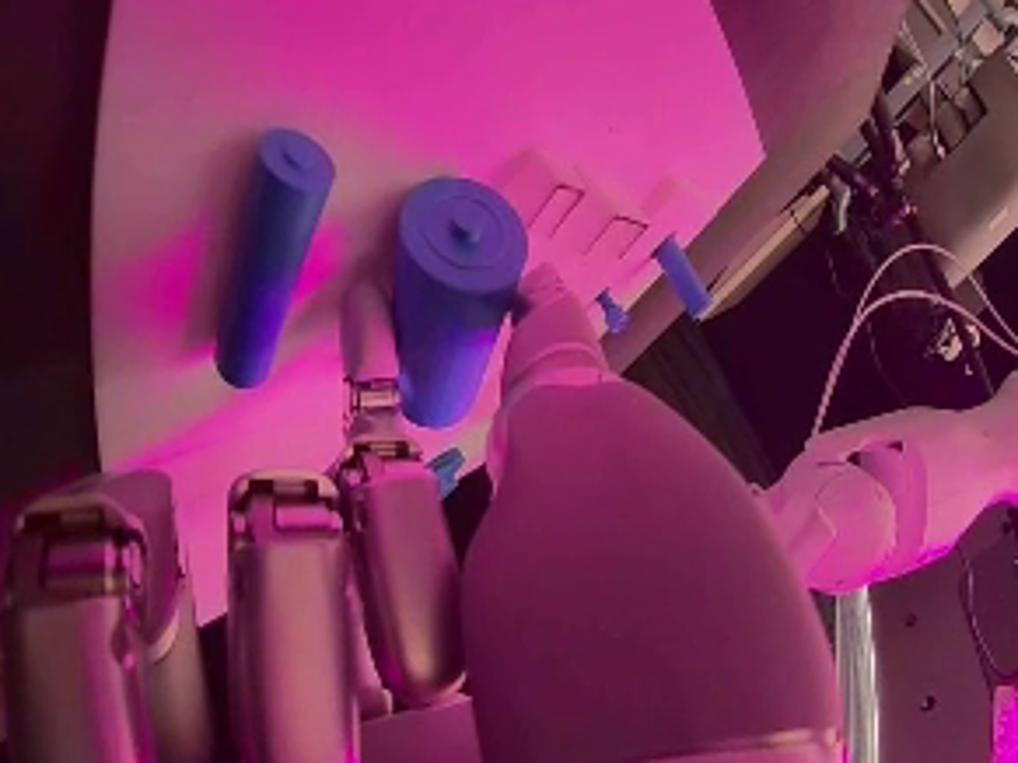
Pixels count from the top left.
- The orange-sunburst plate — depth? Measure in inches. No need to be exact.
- Not in the image
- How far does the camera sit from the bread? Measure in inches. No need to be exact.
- Not in frame
- Point to a thinner blue cylinder, then give the depth in inches.
- <271, 260>, 3 inches
